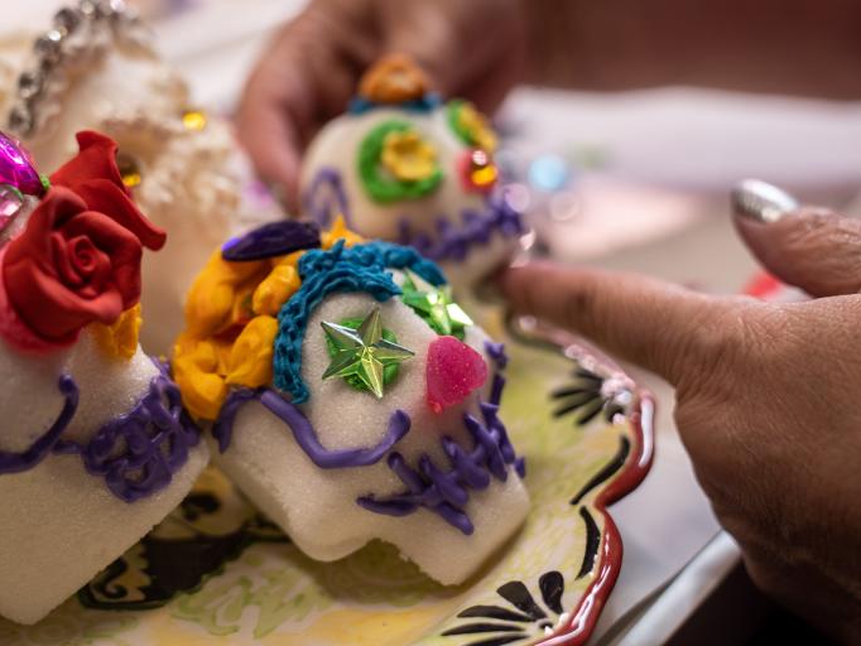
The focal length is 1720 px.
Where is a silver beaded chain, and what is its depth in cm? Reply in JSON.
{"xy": [70, 48], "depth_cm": 36.8}
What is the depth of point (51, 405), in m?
0.312
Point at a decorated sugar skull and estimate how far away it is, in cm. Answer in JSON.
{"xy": [352, 398], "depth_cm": 33.2}
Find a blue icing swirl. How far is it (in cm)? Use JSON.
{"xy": [337, 280], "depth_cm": 33.9}
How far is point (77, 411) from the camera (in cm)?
32.0
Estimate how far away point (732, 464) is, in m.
0.341
